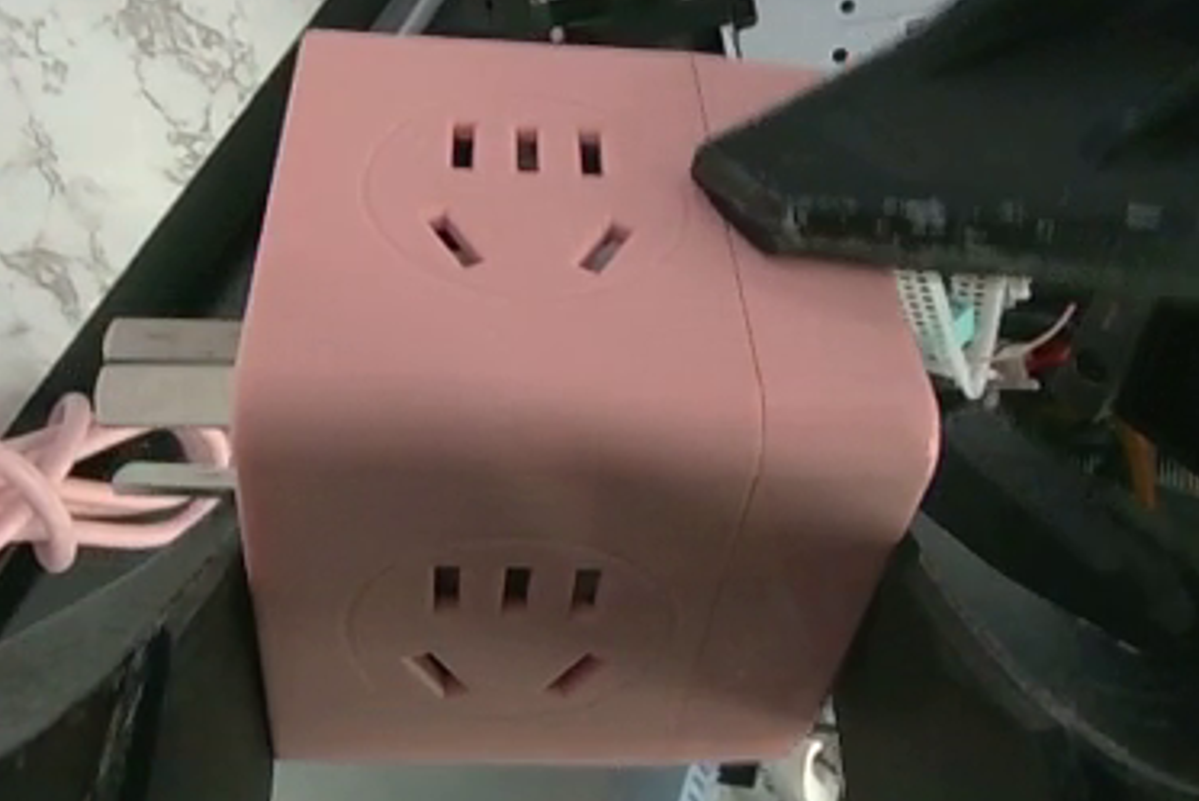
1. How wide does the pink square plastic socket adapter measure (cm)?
5.8 cm
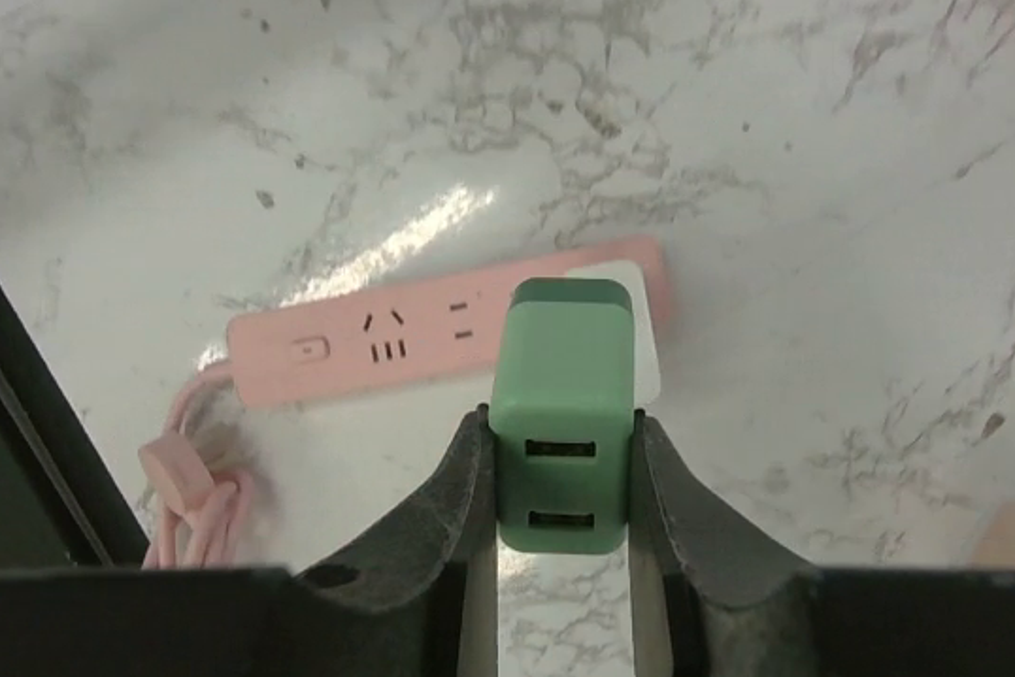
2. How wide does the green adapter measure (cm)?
2.6 cm
